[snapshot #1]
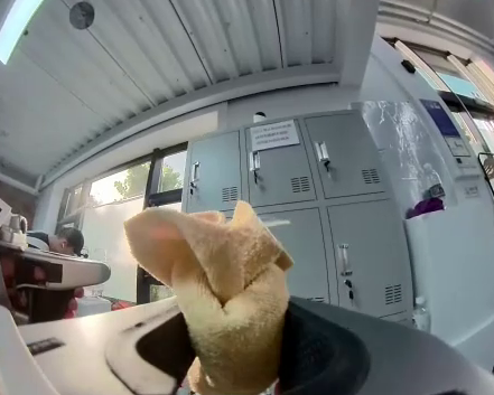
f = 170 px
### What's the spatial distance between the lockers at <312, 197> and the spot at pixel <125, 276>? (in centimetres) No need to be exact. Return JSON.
{"value_cm": 198}

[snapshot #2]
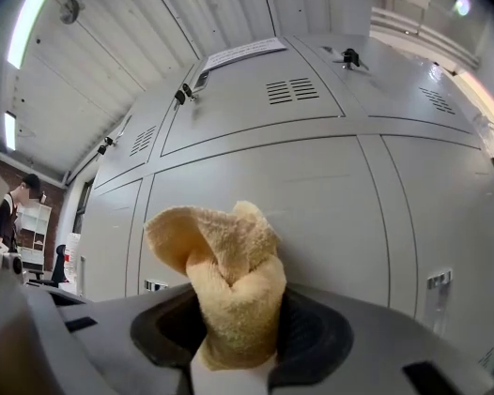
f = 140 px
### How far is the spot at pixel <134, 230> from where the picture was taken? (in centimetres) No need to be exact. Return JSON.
{"value_cm": 16}

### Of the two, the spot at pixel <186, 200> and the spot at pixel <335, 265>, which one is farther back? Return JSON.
{"value": "spot at pixel <186, 200>"}

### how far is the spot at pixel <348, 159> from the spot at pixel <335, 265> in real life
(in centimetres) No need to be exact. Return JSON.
{"value_cm": 10}

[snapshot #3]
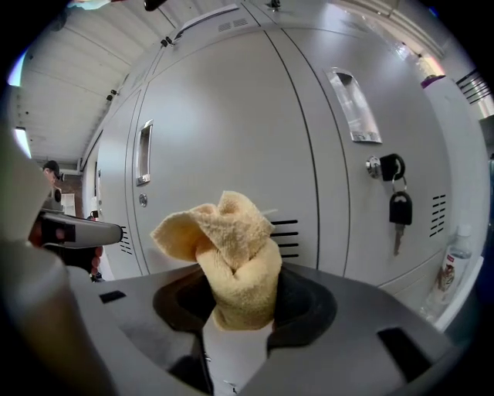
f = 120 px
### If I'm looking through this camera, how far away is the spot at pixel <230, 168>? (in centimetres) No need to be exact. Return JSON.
{"value_cm": 11}

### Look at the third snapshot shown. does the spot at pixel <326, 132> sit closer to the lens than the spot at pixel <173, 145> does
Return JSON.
{"value": true}

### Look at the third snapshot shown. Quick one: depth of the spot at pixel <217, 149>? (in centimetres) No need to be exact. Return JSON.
{"value_cm": 11}

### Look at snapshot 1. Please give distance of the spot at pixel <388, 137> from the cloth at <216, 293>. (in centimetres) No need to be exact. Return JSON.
{"value_cm": 101}

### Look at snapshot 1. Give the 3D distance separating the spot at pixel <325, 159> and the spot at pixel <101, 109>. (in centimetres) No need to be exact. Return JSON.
{"value_cm": 238}

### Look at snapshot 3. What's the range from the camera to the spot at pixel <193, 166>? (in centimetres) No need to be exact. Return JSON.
{"value_cm": 12}

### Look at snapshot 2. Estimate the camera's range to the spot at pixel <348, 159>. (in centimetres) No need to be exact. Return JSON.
{"value_cm": 12}

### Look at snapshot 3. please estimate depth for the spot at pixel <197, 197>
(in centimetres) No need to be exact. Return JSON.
{"value_cm": 12}

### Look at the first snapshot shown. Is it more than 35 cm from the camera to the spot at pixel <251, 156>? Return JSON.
{"value": true}

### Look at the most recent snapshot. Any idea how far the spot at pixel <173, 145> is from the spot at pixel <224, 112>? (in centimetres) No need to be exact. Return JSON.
{"value_cm": 7}

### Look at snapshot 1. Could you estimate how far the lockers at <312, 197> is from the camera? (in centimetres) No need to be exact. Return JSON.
{"value_cm": 62}

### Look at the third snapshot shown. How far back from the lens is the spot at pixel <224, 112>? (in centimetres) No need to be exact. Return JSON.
{"value_cm": 11}

